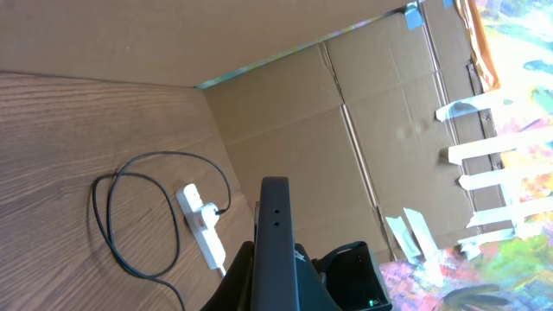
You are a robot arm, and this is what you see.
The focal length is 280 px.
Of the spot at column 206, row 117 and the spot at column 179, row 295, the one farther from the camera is the spot at column 206, row 117.
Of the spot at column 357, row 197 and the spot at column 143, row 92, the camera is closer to the spot at column 143, row 92.
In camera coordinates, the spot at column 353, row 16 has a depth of 0.773 meters.
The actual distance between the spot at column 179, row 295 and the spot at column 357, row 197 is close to 0.660 meters.
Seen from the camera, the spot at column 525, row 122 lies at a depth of 0.865 meters.
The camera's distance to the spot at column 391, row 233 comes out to 0.993 meters.
